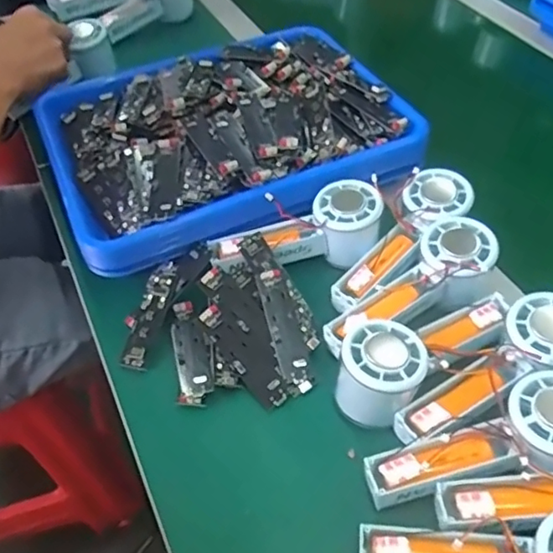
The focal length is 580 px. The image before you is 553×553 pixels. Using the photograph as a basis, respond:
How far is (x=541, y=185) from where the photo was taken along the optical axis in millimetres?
1151

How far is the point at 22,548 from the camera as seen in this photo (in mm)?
946

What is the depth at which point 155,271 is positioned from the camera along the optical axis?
48.3 cm

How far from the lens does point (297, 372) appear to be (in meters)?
0.435

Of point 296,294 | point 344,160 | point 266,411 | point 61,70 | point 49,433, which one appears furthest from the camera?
point 49,433

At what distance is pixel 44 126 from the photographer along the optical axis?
0.597 metres

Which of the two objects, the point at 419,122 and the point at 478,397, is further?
the point at 419,122

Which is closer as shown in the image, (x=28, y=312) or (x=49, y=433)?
(x=28, y=312)

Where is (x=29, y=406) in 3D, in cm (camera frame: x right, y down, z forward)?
(-36.9, 19.5, 85.9)

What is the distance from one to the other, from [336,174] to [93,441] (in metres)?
0.682

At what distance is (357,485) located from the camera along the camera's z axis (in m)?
0.387

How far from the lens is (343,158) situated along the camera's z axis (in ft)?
1.704

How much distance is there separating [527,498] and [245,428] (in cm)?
18.9

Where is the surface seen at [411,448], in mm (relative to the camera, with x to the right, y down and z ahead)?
(87, 111, 370)

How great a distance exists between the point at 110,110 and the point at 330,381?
1.169 feet

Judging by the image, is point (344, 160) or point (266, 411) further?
point (344, 160)

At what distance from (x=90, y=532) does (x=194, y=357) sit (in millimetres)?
734

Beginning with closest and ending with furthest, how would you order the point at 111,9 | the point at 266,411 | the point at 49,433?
the point at 266,411 < the point at 111,9 < the point at 49,433

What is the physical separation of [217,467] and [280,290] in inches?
5.68

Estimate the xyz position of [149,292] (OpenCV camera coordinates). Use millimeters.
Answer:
(-105, 13, 474)

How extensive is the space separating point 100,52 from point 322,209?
0.394m

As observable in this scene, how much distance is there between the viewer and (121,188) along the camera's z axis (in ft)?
1.649

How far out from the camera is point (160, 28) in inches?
32.49
